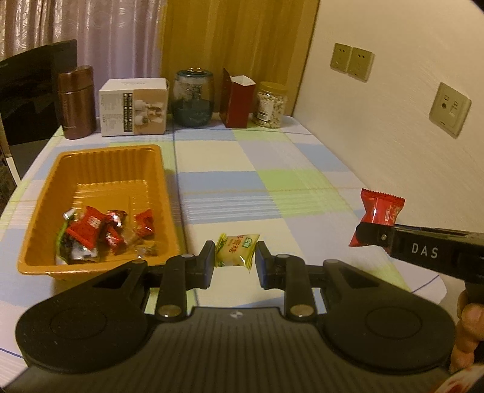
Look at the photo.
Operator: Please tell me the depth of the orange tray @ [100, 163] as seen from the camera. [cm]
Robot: It's roughly 38 centimeters from the lens.
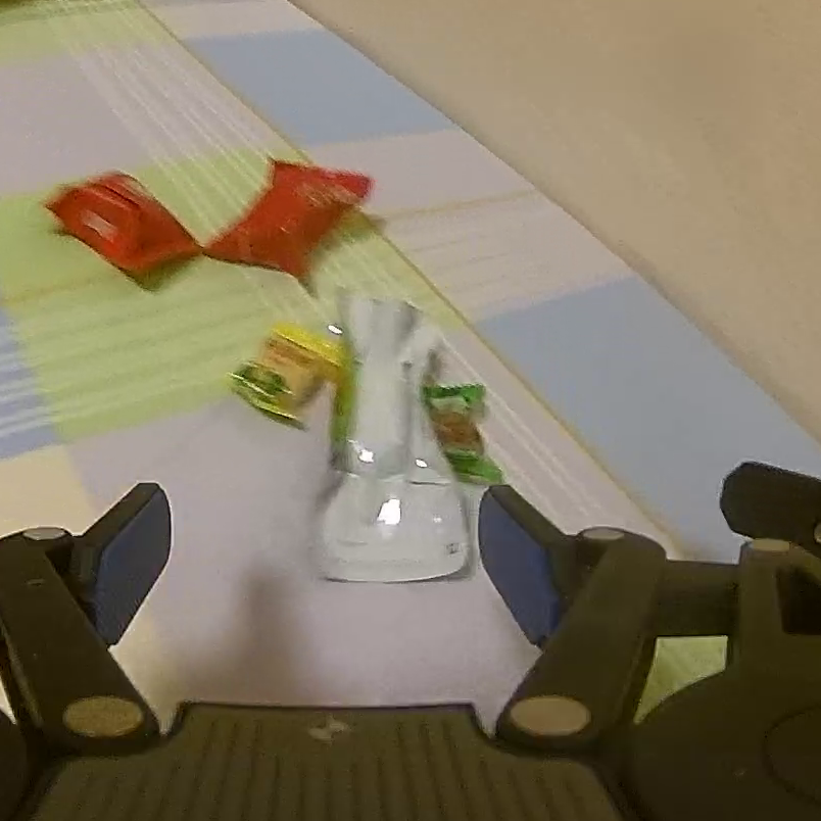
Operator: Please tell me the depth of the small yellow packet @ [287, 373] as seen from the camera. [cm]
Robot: It's roughly 27 centimeters from the lens.
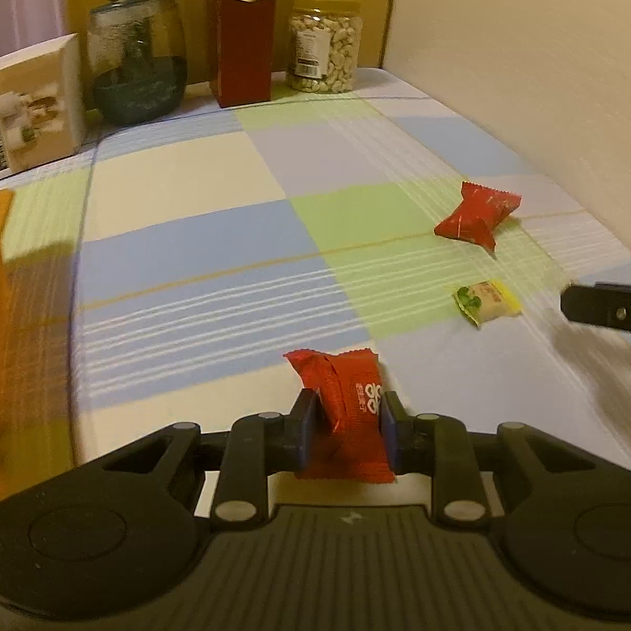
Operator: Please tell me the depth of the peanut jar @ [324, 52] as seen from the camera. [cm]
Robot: It's roughly 43 centimeters from the lens.
